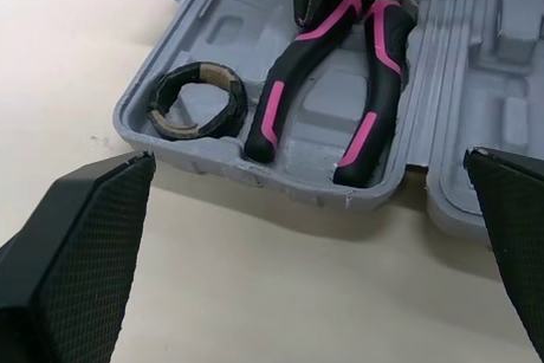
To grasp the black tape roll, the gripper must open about four centimetres.
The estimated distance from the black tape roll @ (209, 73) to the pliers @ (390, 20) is nine centimetres.
